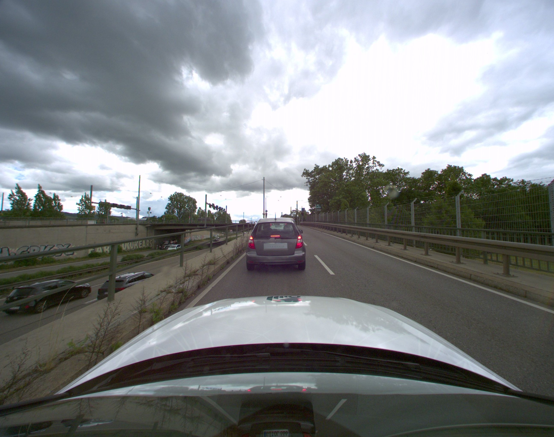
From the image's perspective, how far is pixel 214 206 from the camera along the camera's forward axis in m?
64.9

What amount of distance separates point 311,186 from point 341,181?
6274mm

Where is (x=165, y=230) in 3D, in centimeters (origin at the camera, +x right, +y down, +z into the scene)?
(-3487, 412, 6264)

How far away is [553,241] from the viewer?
474 cm

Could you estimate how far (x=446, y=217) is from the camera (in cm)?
996

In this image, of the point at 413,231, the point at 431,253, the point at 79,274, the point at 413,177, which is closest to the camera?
the point at 431,253

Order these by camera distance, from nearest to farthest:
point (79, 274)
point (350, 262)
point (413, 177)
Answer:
point (350, 262) < point (79, 274) < point (413, 177)

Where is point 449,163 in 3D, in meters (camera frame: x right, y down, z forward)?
(48.75, -15.34, 60.00)

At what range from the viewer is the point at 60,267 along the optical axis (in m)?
27.1

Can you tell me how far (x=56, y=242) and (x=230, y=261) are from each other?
40.9 meters

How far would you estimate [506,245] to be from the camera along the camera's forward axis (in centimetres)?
484

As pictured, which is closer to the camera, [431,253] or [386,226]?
[431,253]

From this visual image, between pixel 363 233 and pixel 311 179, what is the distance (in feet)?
105

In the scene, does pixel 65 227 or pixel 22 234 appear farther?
pixel 65 227

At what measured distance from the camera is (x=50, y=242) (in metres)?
31.0

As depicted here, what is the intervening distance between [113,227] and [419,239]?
53.2m

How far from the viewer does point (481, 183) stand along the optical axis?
55816 mm

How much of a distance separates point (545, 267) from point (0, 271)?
43.1 metres

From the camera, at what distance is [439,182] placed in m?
55.6

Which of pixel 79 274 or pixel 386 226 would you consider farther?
pixel 79 274

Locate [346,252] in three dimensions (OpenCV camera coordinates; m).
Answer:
(2.89, 1.54, 9.15)

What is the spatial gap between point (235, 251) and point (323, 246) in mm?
5211

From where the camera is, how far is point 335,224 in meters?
20.1
